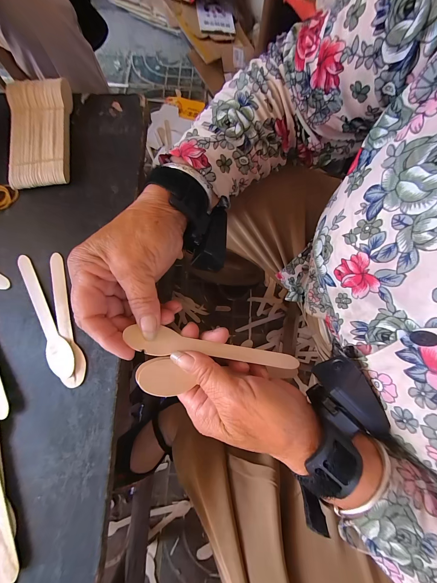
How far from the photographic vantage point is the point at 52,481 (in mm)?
221

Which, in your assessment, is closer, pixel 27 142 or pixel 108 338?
pixel 108 338

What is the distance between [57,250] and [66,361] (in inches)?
5.28

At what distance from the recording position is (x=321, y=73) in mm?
197

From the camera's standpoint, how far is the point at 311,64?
0.199 meters

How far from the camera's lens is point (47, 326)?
0.253 meters

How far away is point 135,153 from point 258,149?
0.182 m

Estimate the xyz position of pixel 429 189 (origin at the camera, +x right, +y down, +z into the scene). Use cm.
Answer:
(13.3, -6.4, 14.7)

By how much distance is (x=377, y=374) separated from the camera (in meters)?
0.180

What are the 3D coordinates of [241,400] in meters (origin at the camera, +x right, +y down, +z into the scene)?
(0.016, 0.075, 0.157)

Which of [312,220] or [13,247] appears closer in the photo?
[13,247]

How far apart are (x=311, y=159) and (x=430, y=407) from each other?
276 millimetres

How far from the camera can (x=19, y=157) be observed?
0.975 feet

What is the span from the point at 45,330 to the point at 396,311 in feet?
1.084

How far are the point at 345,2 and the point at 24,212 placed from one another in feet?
1.243

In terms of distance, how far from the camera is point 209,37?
85.5 cm

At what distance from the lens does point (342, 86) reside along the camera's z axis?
0.191m

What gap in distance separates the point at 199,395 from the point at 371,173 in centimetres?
21.9

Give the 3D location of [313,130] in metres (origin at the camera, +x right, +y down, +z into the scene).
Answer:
(0.098, -0.166, 0.243)

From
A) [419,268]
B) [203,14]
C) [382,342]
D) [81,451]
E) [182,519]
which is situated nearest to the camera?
[419,268]

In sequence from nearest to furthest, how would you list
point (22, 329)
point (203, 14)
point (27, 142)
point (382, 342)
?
point (382, 342) → point (22, 329) → point (27, 142) → point (203, 14)

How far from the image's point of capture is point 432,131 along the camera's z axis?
0.465ft

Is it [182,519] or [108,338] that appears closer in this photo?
[108,338]
